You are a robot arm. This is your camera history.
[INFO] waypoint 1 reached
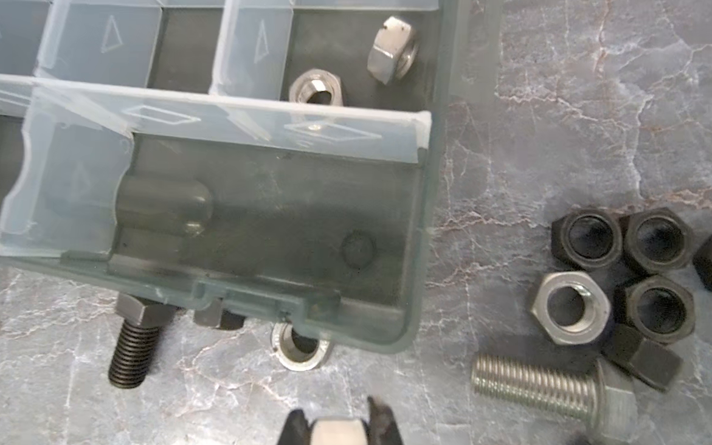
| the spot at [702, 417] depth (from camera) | 15.2 cm |
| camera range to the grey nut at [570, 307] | 16.1 cm |
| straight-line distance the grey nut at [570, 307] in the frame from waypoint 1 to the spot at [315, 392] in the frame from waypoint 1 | 10.4 cm |
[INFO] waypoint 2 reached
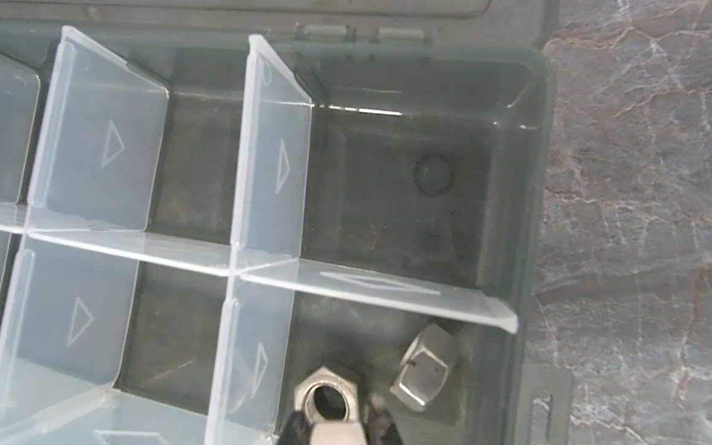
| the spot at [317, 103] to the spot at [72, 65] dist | 8.6 cm |
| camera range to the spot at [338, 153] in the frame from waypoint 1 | 17.7 cm |
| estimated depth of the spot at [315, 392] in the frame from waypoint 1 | 17.5 cm |
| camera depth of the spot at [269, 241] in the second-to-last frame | 18.4 cm |
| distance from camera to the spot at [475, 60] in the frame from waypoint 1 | 17.8 cm |
